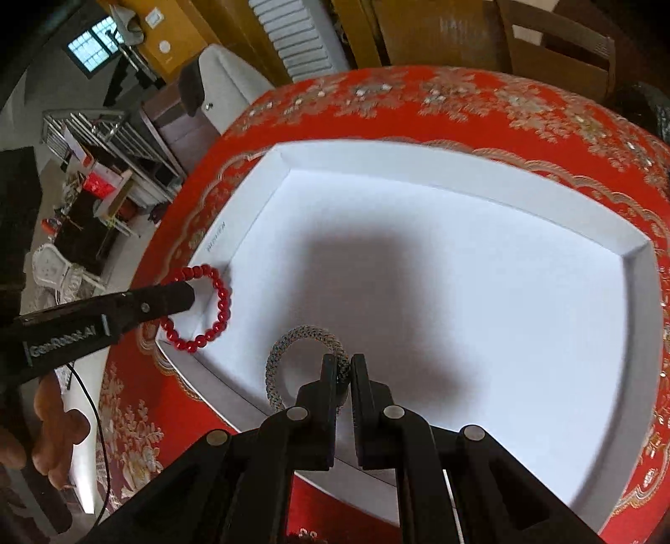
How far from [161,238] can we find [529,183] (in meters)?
0.402

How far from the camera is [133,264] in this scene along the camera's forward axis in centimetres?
180.9

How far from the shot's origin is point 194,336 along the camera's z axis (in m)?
0.195

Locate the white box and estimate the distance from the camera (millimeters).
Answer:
(461, 268), 149 millimeters

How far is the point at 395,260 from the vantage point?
0.541ft

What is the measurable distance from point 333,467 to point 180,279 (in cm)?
17.0

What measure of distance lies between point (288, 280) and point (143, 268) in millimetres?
249

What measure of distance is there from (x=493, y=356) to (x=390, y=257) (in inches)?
3.57

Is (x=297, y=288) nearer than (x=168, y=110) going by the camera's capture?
Yes

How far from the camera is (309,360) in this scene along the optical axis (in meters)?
0.157

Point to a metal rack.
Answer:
(105, 138)

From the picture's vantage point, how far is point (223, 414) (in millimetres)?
129

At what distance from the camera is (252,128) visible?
32.3 cm

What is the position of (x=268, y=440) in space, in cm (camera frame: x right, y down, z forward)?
(-1.9, 4.0, 6.2)

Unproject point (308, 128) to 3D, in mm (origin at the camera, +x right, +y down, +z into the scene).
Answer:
(-36, -207, 268)

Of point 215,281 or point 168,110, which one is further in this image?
point 168,110

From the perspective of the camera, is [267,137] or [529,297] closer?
[529,297]

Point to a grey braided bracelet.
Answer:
(293, 356)

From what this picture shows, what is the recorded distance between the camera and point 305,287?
0.585 ft

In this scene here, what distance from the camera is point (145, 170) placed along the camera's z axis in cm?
148.6
